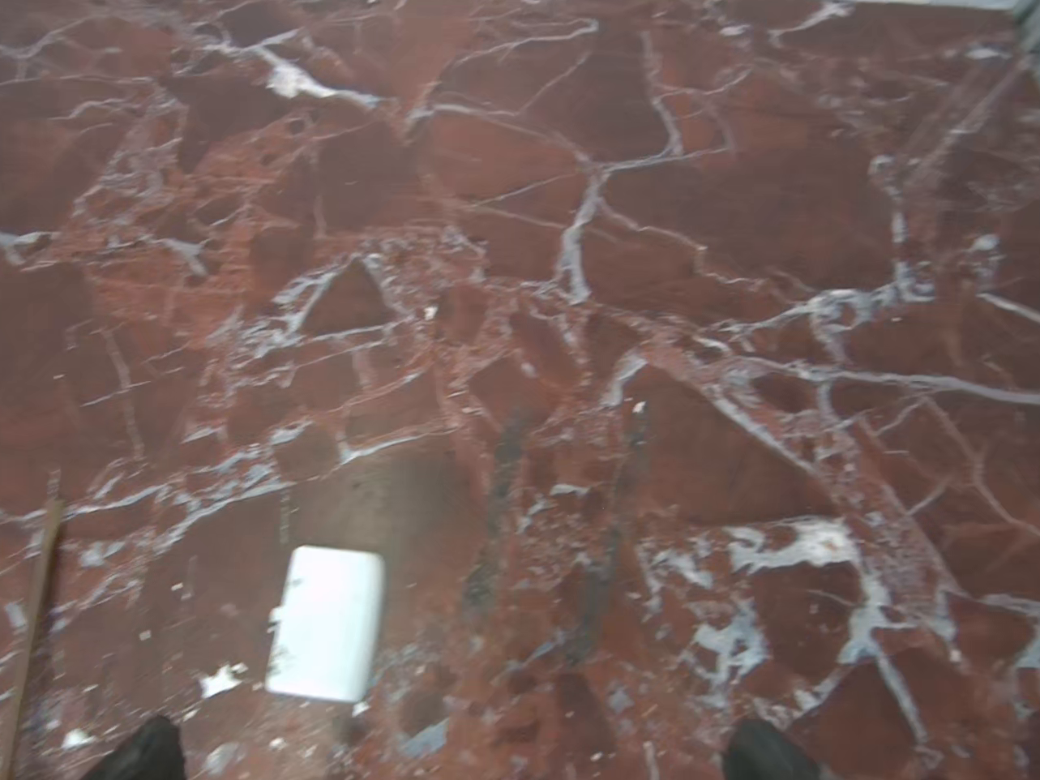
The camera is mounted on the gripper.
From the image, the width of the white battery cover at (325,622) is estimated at 4.2 centimetres.
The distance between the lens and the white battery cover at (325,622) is 20.2 centimetres.
